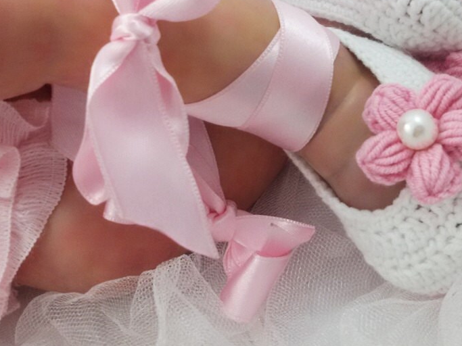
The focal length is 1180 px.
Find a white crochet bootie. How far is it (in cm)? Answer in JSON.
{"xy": [444, 183], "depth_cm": 41.2}
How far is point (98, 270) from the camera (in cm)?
46.0
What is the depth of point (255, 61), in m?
0.424
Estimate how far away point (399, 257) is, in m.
0.428
